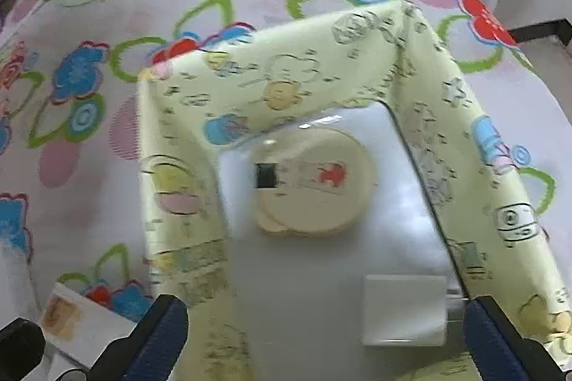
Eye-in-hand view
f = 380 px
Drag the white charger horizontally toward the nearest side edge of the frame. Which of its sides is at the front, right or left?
right

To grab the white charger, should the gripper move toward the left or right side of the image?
right

